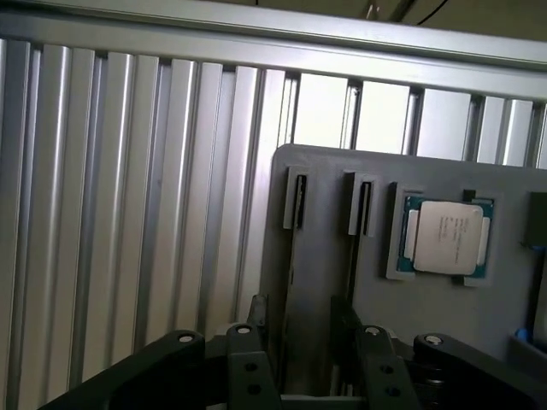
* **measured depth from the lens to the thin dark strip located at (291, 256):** 7 inches
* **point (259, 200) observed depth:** 8 inches
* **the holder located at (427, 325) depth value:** 8 inches
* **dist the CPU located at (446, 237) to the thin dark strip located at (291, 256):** 4 inches
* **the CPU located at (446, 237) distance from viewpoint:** 8 inches
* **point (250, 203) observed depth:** 8 inches
